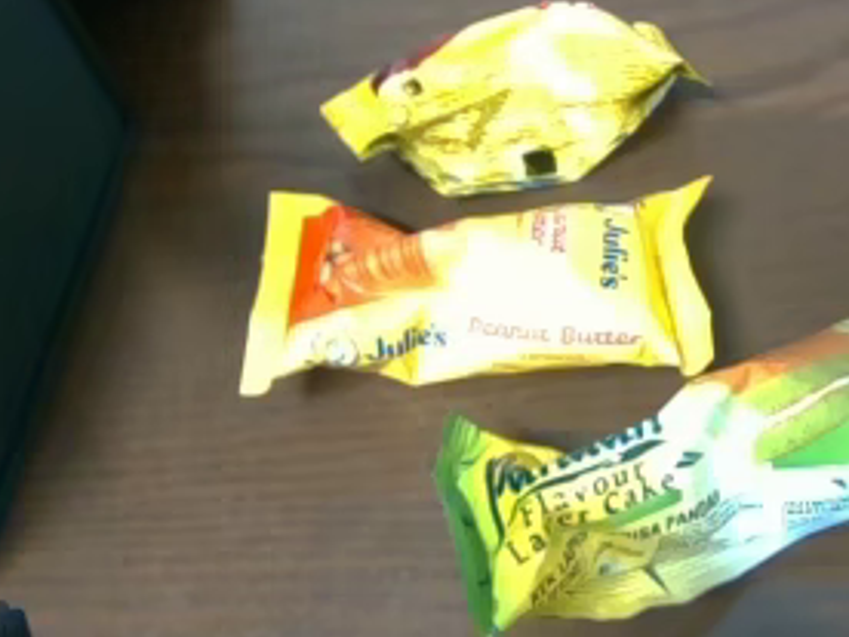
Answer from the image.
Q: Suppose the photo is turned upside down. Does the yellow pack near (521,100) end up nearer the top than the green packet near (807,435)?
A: no
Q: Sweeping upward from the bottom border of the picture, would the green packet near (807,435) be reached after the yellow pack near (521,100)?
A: no
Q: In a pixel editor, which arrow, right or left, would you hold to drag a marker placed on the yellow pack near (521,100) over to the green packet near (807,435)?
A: right
